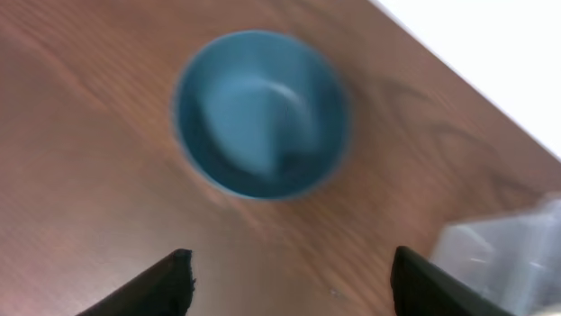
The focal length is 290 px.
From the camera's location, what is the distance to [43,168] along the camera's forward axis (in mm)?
287

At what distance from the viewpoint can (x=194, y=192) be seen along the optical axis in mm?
309

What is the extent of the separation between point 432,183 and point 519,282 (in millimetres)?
162

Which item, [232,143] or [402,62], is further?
[402,62]

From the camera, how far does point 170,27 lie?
0.347 meters

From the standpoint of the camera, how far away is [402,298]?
86mm

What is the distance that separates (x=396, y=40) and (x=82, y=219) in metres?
0.441

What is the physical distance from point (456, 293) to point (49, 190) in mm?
342

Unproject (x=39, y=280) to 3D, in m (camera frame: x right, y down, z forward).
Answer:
(-0.218, 0.111, 0.265)

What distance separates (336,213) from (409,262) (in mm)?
257

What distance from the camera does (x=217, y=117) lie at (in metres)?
0.332

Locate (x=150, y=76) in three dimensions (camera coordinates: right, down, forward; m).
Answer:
(-0.145, -0.091, 0.329)

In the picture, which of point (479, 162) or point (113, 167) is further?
point (479, 162)

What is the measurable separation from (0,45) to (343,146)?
36.6 cm

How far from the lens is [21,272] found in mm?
264

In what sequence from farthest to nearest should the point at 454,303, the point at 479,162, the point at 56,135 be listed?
1. the point at 479,162
2. the point at 56,135
3. the point at 454,303

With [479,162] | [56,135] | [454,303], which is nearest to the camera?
[454,303]

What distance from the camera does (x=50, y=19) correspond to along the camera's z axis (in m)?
0.321

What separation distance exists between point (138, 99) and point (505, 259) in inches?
18.66

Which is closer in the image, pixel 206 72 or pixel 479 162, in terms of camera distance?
pixel 206 72

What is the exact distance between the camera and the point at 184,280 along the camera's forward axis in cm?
8.9

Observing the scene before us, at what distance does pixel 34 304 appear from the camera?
0.261 m

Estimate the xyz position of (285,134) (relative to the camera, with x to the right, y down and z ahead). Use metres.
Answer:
(0.005, -0.027, 0.343)
